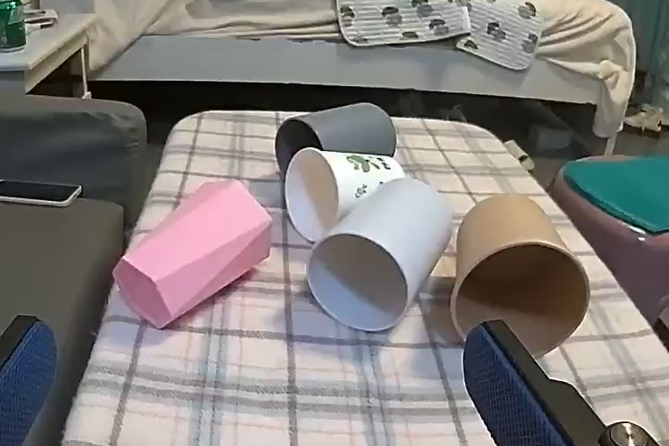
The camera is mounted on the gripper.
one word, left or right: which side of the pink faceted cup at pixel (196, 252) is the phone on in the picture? left
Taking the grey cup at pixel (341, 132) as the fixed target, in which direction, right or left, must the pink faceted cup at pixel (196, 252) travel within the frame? right
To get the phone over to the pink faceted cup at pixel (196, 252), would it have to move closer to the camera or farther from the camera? closer
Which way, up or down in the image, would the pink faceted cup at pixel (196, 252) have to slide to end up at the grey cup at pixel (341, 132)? up
